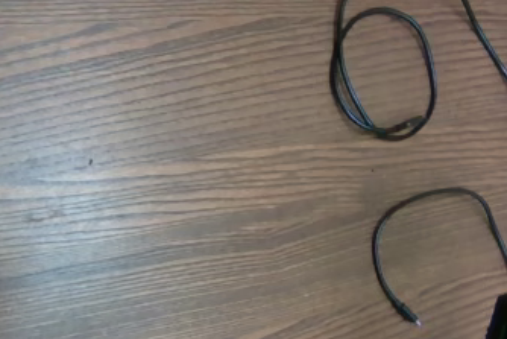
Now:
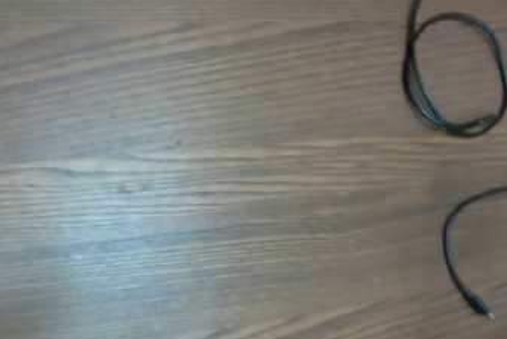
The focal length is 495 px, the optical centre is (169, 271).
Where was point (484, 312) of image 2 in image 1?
[411, 319]
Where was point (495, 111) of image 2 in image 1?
[422, 112]
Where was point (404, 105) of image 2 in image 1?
[332, 108]
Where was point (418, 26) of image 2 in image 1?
[345, 22]
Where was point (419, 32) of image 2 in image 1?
[347, 29]
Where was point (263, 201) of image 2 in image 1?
[186, 220]
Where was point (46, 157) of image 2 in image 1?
out of view
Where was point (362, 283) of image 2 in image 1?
[291, 299]
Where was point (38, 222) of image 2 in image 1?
out of view
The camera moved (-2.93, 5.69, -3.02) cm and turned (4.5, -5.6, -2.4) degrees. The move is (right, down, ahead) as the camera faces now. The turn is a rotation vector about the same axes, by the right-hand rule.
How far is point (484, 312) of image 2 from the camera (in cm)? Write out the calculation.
Same point in image 1: (411, 319)
Lens distortion: small
With the camera's turn undone = (411, 319) rotated by (-4.5, 5.6, 2.4) degrees = (474, 374)
Parallax in y = 374 - 312 = 62 px
Pixels from centre = 374 - 271 = 103 px
Depth = (focal length × move down - pixels from centre × move ahead) / parallax = (495 × 5.69 - 103 × (-3.02)) / 62 = (2816.55 - (-311.06)) / 62 = 3127.61 / 62 = 50.4 cm
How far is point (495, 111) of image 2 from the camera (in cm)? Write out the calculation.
Same point in image 1: (422, 112)
Lens distortion: too large to triangulate
Depth by eye ≈ 52.5 cm
